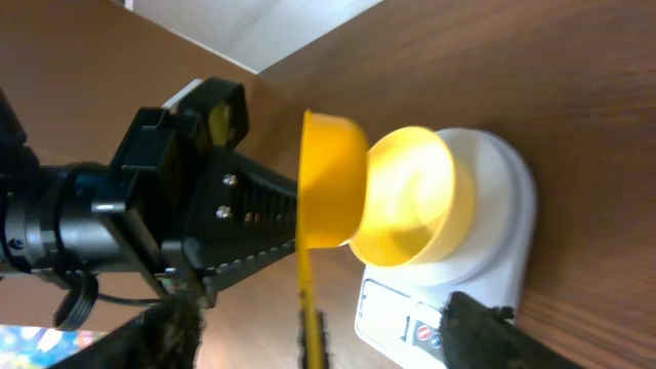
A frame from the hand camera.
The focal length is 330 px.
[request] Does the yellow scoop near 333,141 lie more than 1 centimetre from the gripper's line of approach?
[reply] Yes.
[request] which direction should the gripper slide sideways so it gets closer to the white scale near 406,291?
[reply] right
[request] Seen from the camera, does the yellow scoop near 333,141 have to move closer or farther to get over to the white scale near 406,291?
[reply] farther
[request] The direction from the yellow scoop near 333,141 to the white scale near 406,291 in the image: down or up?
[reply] down
